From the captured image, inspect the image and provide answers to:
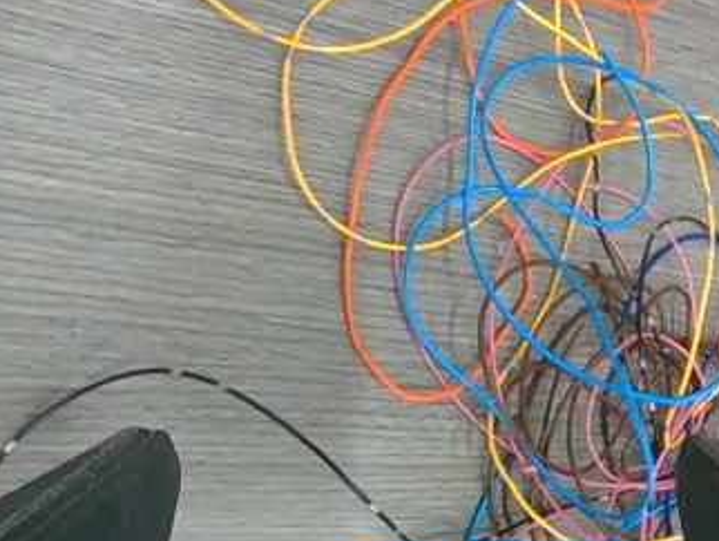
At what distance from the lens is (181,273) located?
0.790ft

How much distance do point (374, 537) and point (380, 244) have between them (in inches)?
3.43

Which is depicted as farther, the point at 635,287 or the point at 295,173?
the point at 635,287

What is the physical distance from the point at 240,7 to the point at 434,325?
0.106 metres

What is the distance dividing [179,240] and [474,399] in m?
0.103

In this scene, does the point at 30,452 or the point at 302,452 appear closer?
the point at 30,452

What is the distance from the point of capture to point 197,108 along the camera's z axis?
24.5 centimetres

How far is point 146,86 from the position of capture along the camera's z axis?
0.788 feet

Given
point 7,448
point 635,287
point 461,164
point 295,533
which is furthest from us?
point 635,287

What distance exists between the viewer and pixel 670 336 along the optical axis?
304 millimetres

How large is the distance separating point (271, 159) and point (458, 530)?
12.6 centimetres

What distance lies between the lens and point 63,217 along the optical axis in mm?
230

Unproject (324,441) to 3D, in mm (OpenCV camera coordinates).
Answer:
(-10, 50, 253)

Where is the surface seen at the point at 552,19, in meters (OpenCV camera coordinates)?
(0.064, -0.083, 0.294)

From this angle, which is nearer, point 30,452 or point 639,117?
point 30,452

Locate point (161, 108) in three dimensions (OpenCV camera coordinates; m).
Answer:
(-0.051, -0.042, 0.241)

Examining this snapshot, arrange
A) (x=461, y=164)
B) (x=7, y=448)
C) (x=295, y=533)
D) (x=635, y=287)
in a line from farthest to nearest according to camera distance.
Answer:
(x=635, y=287) → (x=461, y=164) → (x=295, y=533) → (x=7, y=448)

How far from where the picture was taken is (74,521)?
0.110m

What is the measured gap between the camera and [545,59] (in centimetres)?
27.3

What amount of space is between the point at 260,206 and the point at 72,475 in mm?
138

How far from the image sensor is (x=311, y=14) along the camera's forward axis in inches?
10.23

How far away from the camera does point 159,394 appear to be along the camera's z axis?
0.236m

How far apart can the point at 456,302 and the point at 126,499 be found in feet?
0.526
